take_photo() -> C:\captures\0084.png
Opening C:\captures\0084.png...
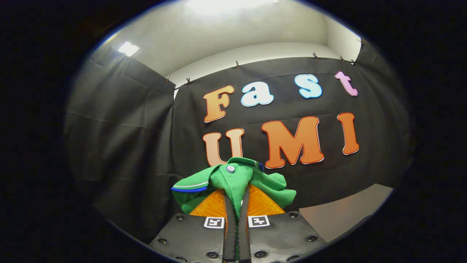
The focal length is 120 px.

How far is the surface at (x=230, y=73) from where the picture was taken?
1.008 meters, roughly.
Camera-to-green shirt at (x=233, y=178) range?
It's 0.126 meters away.
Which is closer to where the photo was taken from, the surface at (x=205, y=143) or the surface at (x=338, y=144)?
Closer: the surface at (x=338, y=144)
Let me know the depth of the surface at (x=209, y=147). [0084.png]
Close to 0.872 meters.
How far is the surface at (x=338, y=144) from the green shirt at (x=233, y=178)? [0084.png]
~0.756 meters
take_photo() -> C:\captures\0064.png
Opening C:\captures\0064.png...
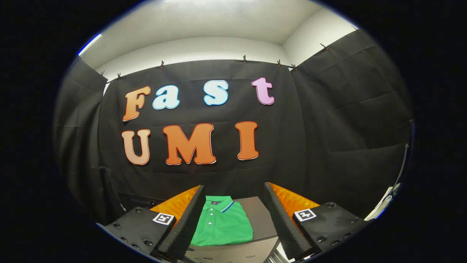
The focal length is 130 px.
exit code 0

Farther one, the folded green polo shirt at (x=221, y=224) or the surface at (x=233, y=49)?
The surface at (x=233, y=49) is further.
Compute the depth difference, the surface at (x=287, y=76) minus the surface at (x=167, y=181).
It's 0.334 meters deeper.
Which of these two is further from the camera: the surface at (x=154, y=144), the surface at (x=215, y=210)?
The surface at (x=154, y=144), I'd say.
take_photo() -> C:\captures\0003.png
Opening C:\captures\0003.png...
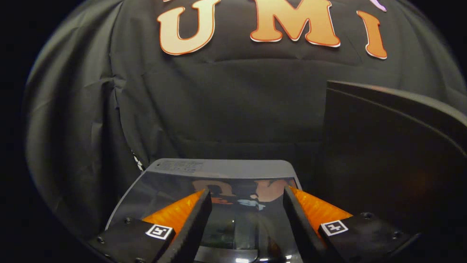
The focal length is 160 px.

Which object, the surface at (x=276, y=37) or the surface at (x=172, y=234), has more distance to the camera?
I think the surface at (x=276, y=37).
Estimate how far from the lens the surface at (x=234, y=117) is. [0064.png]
The camera is 0.915 meters from the surface at (x=234, y=117).
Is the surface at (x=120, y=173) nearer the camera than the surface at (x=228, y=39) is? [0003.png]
No.
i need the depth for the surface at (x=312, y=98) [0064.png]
The camera is 0.924 meters from the surface at (x=312, y=98).
